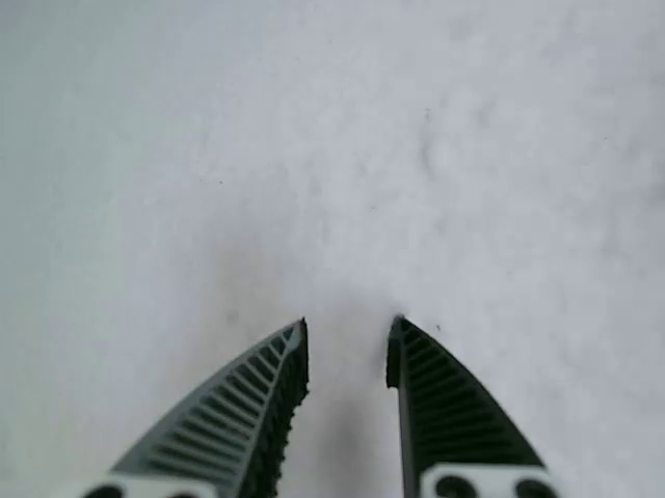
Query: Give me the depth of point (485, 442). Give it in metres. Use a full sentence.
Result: Point (485, 442) appears at a camera distance of 0.086 metres.
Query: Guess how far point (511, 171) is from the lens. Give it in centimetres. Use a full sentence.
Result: From the lens, point (511, 171) is about 15.1 centimetres away.
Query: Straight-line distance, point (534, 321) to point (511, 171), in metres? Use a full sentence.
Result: The actual distance between point (534, 321) and point (511, 171) is close to 0.047 metres.
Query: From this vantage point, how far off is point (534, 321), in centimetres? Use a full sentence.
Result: Relative to the camera, point (534, 321) sits at a depth of 13.8 centimetres.
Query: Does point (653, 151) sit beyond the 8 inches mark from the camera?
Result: No
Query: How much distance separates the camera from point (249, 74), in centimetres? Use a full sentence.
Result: Seen from the camera, point (249, 74) lies at a depth of 19.4 centimetres.
